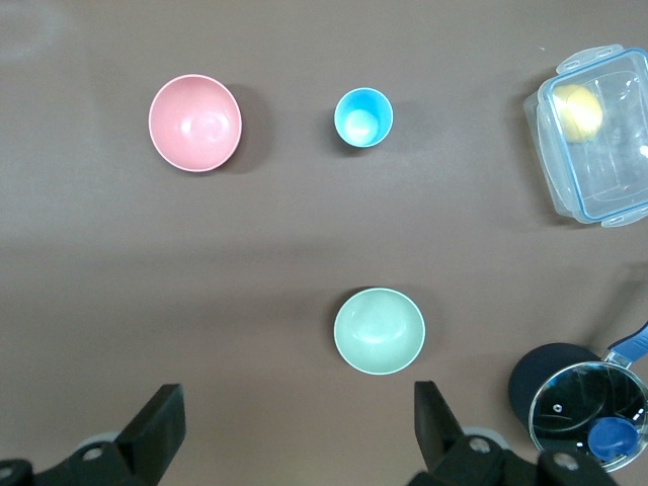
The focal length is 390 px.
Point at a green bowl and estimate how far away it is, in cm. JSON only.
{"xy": [379, 331], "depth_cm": 63.7}
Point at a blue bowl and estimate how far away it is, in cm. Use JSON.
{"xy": [362, 111], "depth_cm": 57.4}
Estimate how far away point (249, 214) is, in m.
0.620
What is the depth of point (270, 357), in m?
0.652
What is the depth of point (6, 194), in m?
0.635
